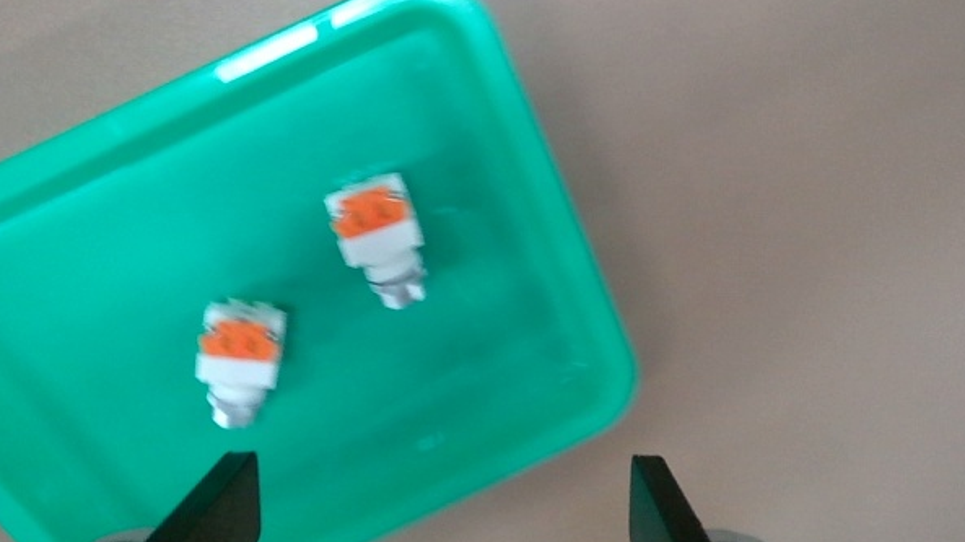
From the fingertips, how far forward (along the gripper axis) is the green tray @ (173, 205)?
0.154m.
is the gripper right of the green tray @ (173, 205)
Yes.
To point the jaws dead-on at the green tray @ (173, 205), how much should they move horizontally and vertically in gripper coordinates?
0.146m to the left, then 0.061m up.
